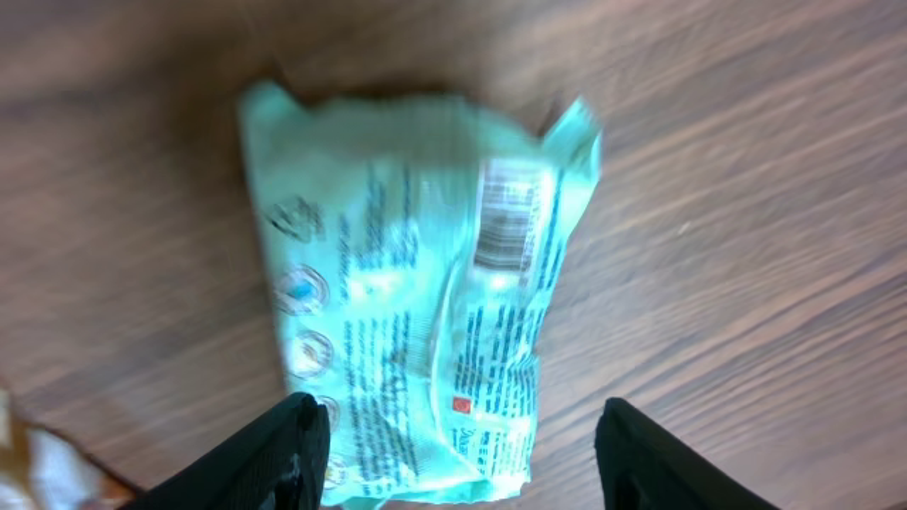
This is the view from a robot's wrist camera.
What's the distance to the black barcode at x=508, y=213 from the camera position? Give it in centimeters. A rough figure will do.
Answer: Roughly 10 cm.
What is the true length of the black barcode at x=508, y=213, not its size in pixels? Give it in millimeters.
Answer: I make the black barcode at x=508, y=213 about 23 mm.
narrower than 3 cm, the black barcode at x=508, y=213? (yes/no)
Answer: yes
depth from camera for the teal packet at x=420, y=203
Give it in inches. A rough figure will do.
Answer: Its depth is about 4 in.
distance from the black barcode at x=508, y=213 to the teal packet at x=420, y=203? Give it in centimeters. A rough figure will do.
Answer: approx 2 cm
